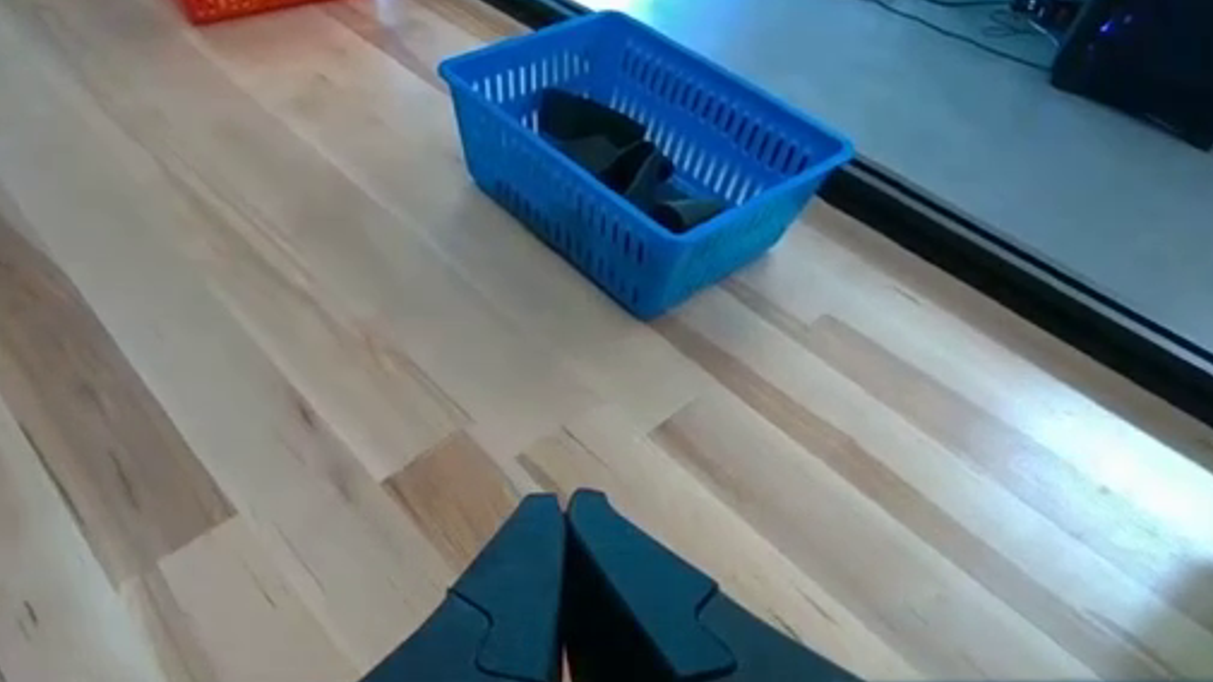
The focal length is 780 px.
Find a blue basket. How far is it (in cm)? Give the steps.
Pixel: (755, 154)
Edges: (510, 39), (767, 249)
Apparent size = sqrt((767 - 510)^2 + (249 - 39)^2) = 332 px
Real size: about 15.4 cm
Distance = focal length * real size / apparent size = 780 * 15.4 / 332 = 36.2 cm
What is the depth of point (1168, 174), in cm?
204.3
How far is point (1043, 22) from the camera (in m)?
2.502
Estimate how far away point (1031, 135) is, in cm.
212.4
